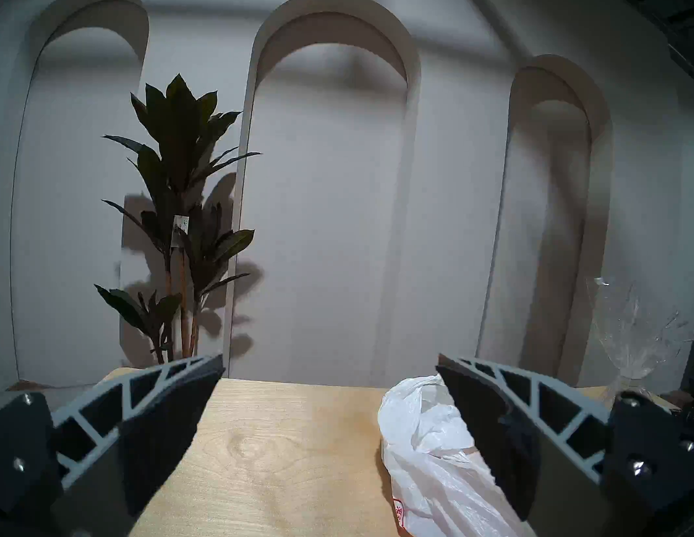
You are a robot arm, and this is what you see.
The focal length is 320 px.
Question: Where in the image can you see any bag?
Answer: [432, 444]

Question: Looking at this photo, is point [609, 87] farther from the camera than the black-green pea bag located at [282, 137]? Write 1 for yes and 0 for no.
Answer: I don't see the black-green pea bag anywhere in the frame.

